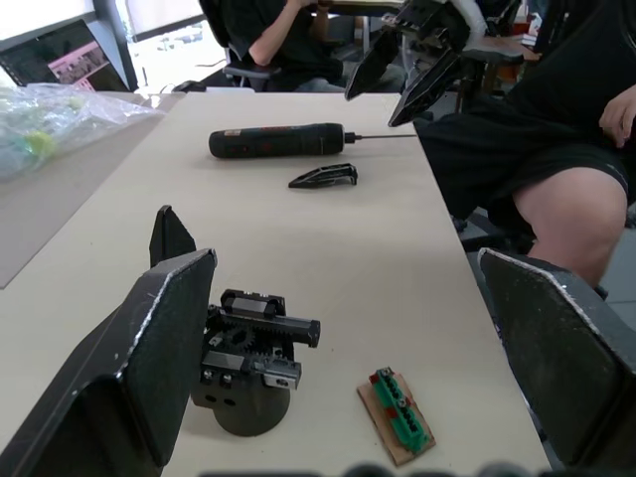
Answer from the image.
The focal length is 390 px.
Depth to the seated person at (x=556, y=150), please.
I'd say 84.5 cm.
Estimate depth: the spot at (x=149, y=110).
Its depth is about 63.1 cm.
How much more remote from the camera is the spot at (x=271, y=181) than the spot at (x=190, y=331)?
38.1 cm behind.
